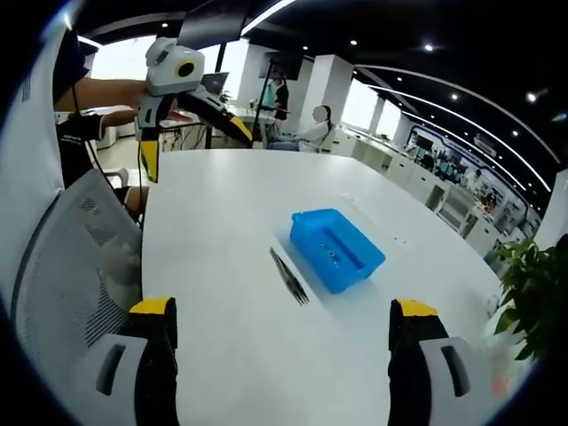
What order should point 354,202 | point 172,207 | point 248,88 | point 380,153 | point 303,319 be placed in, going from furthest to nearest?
point 248,88 > point 380,153 > point 354,202 > point 172,207 > point 303,319

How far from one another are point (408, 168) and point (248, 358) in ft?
9.21

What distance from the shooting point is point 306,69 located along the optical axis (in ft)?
11.88

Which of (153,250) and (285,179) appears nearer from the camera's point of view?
(153,250)

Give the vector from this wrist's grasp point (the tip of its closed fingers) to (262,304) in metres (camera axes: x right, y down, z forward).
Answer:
(-0.038, 0.066, 0.123)

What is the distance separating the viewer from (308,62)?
3.52 m

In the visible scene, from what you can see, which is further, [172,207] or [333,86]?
[333,86]

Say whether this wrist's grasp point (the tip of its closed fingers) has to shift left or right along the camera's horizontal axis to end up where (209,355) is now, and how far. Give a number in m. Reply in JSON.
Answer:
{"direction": "left", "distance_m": 0.097}

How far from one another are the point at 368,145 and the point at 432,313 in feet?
10.70

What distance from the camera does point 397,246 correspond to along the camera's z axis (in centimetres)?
45.1

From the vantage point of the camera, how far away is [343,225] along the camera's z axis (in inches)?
15.76

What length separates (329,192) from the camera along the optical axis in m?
0.62

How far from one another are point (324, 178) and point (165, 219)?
0.57 metres

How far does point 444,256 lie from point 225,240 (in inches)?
26.61

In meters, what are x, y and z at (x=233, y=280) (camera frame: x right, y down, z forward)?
(-0.080, 0.098, 0.273)

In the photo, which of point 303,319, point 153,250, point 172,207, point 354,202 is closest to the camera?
point 303,319

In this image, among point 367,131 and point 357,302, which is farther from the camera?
point 367,131

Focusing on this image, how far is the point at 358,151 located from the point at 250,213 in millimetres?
3102

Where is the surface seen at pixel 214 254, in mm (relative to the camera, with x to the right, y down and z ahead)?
(-123, 65, 303)

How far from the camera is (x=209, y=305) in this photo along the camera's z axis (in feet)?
0.74

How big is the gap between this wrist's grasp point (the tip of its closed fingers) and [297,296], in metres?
0.16

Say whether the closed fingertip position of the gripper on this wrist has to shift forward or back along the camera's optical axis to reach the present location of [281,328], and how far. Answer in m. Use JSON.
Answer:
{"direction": "forward", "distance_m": 0.098}

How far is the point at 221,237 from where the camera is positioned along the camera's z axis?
13.40 inches

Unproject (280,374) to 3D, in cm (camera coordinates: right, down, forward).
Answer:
(-0.7, 19.2, 16.7)

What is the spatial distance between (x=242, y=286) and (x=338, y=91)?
4.64m

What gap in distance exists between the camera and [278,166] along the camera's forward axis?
713 millimetres

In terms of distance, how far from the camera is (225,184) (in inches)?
20.06
